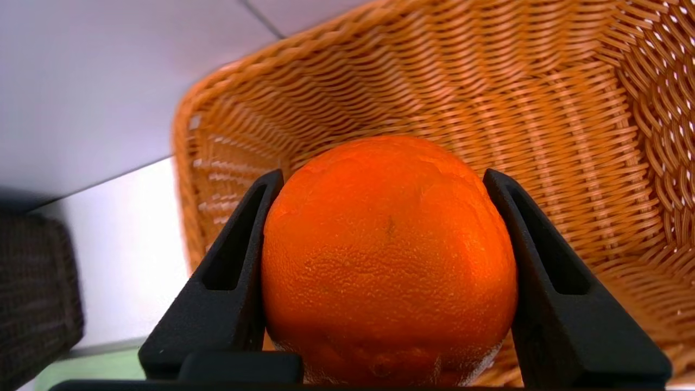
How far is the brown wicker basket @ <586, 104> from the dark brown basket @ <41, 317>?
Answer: 0.466 metres
